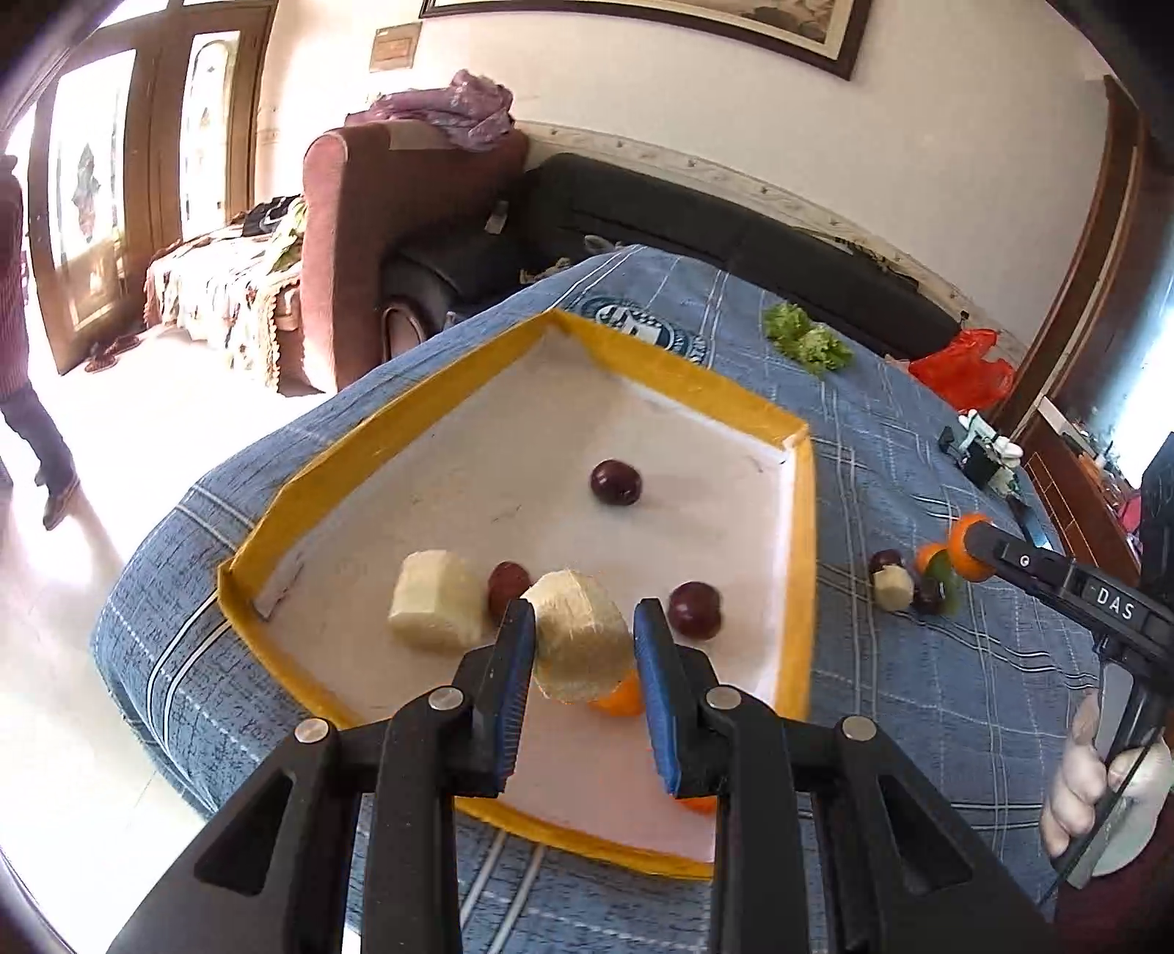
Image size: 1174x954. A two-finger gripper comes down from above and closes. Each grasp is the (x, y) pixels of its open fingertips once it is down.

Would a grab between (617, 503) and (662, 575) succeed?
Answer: No

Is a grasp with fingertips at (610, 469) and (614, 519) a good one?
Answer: Yes

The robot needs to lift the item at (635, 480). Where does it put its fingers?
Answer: [[587, 454], [637, 536]]

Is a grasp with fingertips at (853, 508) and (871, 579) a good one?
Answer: No

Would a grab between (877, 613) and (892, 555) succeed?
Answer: Yes

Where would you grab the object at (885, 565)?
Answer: [[871, 543], [894, 625]]

